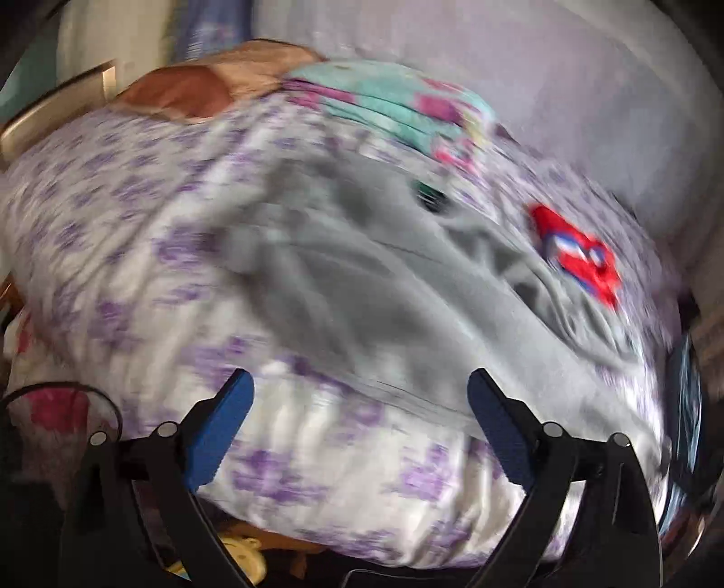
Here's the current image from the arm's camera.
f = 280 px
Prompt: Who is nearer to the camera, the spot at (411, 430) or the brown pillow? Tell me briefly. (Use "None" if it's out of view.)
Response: The spot at (411, 430), by the look of it.

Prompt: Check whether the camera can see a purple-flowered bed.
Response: yes

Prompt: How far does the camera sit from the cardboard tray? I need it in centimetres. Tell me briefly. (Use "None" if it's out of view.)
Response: None

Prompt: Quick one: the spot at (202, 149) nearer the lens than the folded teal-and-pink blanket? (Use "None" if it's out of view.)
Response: yes

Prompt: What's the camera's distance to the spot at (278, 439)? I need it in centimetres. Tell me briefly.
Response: Estimated at 14.9cm.

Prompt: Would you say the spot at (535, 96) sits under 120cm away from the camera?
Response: yes

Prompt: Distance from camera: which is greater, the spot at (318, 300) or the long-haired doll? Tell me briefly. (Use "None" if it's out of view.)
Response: None

